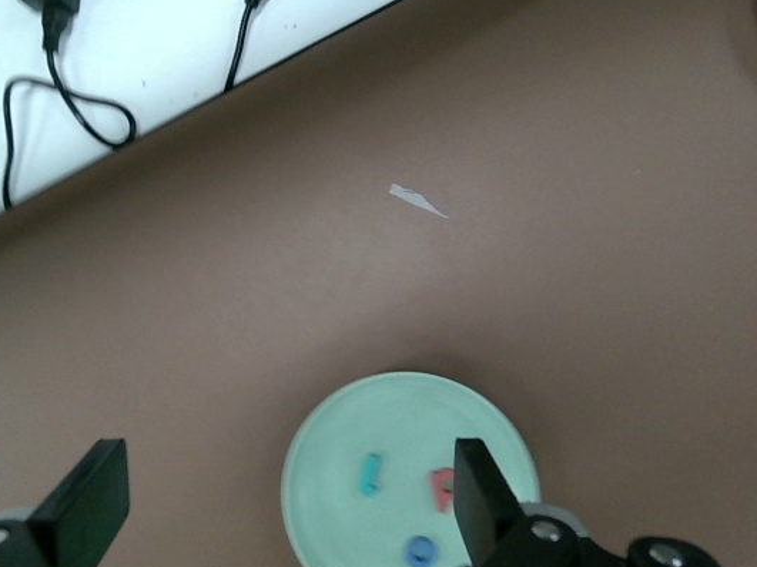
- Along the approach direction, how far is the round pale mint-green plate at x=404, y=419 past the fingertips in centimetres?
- 27.8 centimeters
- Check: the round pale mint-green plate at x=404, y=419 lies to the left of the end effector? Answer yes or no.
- no
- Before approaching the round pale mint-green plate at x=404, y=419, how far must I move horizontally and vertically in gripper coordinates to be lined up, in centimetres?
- 7.2 centimeters to the right / 10.8 centimeters down
